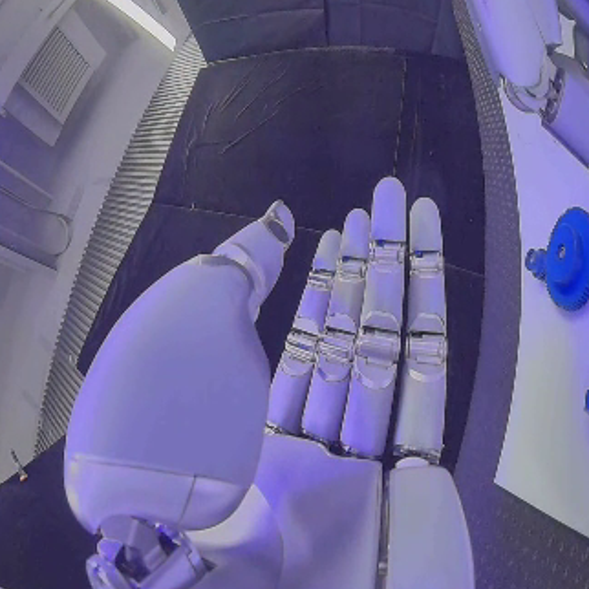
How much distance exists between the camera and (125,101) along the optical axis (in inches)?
48.34

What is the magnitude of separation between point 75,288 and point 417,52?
6.557 feet

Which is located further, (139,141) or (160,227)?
(139,141)

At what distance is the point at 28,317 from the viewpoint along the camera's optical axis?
0.96 m

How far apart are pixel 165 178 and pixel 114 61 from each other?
1.43 m

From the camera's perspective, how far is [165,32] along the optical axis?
3.841 ft

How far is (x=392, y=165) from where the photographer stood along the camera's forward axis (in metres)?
0.73

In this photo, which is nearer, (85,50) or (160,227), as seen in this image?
(160,227)

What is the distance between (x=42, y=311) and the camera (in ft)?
3.43

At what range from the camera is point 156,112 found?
112.3cm

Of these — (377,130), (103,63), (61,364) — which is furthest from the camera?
(103,63)

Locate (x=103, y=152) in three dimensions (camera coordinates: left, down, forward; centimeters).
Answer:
(122.5, -76.4, 120.7)

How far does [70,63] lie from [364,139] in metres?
2.11

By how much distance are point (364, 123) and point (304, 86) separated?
298 mm

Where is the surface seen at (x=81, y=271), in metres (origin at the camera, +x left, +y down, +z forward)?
(1.184, -0.103, 1.055)

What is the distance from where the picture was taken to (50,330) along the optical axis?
41.94 inches

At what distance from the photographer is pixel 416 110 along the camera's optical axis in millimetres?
754
